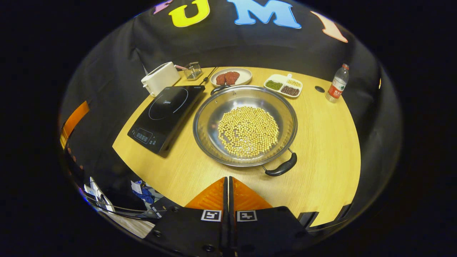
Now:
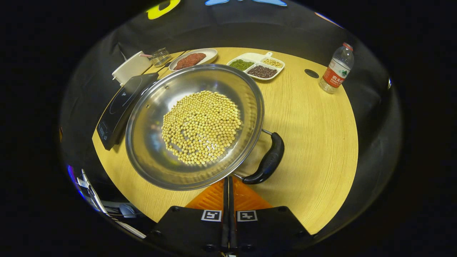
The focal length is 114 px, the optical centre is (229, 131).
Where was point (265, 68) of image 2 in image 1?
[291, 88]
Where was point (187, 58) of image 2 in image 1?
[225, 75]
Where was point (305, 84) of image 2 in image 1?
[316, 97]
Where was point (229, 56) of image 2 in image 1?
[260, 76]
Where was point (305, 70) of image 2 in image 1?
[315, 87]
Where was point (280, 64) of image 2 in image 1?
[299, 83]
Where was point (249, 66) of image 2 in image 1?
[280, 87]
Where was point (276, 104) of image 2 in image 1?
[303, 113]
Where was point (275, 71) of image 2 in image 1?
[297, 90]
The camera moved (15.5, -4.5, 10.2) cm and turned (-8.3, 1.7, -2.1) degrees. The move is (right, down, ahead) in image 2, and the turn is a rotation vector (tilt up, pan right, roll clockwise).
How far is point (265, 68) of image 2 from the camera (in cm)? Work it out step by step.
Match in image 1: (291, 88)
Lens distortion: too large to triangulate
Depth ~ 28.8 cm
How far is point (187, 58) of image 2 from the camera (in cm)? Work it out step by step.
Match in image 1: (225, 75)
Lens distortion: too large to triangulate
Depth ~ 35.5 cm
